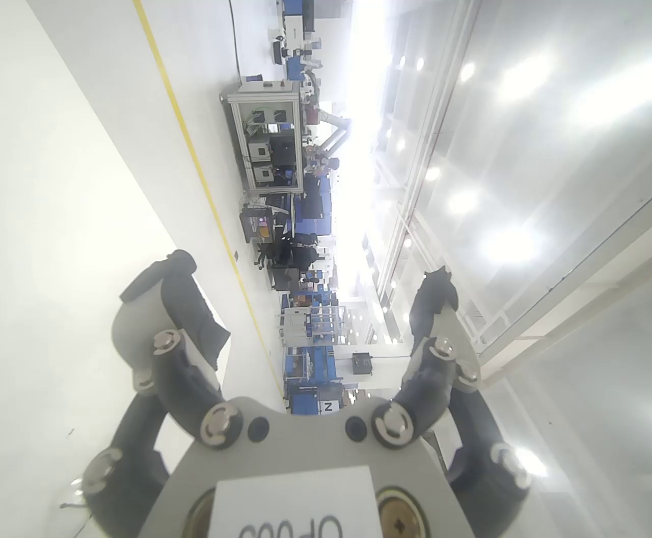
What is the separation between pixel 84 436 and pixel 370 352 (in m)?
6.584

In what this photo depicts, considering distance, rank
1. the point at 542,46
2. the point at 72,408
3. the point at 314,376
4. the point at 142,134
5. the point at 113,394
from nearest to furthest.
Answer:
the point at 72,408, the point at 113,394, the point at 142,134, the point at 542,46, the point at 314,376

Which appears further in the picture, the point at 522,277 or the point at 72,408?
the point at 522,277

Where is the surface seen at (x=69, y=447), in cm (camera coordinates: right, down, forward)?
(-33.3, 24.6, 30.9)

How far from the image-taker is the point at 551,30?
104.26 inches

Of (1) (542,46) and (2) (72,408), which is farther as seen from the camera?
(1) (542,46)

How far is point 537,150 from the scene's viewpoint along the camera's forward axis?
9.639 ft

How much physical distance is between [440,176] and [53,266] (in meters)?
5.700

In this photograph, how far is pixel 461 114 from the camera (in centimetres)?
407.7

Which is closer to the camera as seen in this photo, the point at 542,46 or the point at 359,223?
the point at 542,46

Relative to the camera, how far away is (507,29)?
3138 mm

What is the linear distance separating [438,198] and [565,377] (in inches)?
142.81

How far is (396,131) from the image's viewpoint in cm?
568.1

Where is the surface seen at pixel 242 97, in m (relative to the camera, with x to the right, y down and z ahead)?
(-0.832, -1.990, 2.664)

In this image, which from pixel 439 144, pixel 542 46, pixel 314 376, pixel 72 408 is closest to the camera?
pixel 72 408

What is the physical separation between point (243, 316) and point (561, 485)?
508.9cm

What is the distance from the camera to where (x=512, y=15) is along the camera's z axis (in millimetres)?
3055

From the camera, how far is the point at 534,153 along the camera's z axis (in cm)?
297.8

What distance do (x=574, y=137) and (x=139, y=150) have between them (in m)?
4.234

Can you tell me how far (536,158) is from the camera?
9.719 ft

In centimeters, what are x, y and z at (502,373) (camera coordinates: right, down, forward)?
(371.4, 208.1, 446.4)

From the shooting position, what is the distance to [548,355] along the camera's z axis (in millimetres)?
3679

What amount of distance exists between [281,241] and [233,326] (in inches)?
74.65
